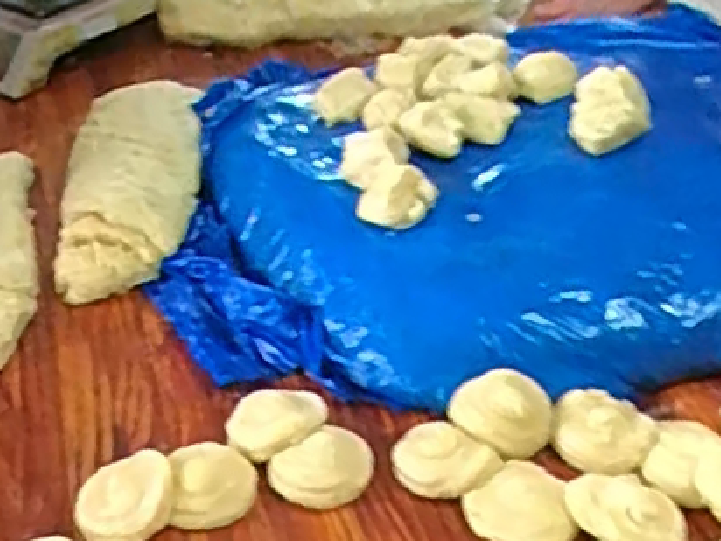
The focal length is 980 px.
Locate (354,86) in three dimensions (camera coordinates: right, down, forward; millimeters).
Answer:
(-8, -219, 1173)

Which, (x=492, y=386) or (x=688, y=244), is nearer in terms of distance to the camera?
(x=492, y=386)

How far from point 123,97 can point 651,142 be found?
0.631 m

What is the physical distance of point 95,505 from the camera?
0.739m

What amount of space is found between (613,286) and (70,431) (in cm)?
50.0

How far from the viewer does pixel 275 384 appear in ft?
2.855

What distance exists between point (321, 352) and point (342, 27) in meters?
0.791

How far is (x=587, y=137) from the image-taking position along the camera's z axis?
3.439ft

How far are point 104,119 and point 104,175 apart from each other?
18.8 centimetres

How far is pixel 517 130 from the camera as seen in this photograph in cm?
109.9

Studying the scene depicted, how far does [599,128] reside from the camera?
3.419 ft

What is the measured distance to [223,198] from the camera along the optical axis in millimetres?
1109

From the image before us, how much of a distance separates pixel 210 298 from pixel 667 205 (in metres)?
0.455

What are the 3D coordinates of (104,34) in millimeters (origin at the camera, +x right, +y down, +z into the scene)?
(-395, -364, 1500)

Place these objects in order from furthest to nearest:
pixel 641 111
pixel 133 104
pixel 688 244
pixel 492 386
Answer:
1. pixel 133 104
2. pixel 641 111
3. pixel 688 244
4. pixel 492 386

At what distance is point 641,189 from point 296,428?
44.2cm

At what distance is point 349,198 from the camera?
100.6 cm

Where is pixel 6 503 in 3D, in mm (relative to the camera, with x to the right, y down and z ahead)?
(-283, 186, 765)

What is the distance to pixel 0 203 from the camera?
1086 mm

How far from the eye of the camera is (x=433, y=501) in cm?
76.9

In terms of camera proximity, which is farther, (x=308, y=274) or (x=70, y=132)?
(x=70, y=132)

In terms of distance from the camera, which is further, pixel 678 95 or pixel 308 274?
pixel 678 95

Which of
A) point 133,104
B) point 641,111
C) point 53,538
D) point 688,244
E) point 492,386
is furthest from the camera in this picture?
point 133,104
